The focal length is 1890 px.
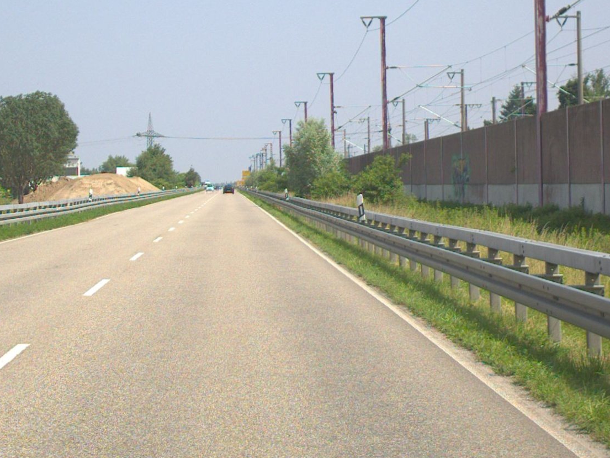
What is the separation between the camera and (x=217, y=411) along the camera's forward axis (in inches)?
497

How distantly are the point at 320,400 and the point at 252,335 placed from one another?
560cm

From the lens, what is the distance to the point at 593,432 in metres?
11.6

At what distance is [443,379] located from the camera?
14891mm

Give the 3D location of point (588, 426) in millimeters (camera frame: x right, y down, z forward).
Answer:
(1757, 1212, 11800)

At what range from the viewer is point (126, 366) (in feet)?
51.1

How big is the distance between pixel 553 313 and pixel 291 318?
481cm

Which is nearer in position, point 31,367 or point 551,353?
point 31,367

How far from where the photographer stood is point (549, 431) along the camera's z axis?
11799mm

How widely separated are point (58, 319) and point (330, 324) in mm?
2963

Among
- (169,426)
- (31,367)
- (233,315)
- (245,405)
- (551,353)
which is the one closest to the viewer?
(169,426)

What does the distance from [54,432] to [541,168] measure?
53.1 metres

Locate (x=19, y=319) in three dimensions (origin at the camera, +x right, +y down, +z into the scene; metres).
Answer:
(-3.11, 0.98, 20.50)

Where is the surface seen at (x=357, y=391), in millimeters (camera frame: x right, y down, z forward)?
(389, 1198, 14054)

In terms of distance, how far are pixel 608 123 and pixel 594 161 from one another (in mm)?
2561

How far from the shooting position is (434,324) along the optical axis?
797 inches

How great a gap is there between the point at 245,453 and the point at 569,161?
158 ft

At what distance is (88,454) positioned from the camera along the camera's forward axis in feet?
34.8

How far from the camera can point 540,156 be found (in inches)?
2518

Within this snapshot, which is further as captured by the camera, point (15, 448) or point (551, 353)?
point (551, 353)

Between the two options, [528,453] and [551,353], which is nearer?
[528,453]

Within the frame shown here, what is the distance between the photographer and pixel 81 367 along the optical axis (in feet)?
50.3

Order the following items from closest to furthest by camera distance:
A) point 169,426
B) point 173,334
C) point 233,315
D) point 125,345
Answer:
1. point 169,426
2. point 125,345
3. point 173,334
4. point 233,315
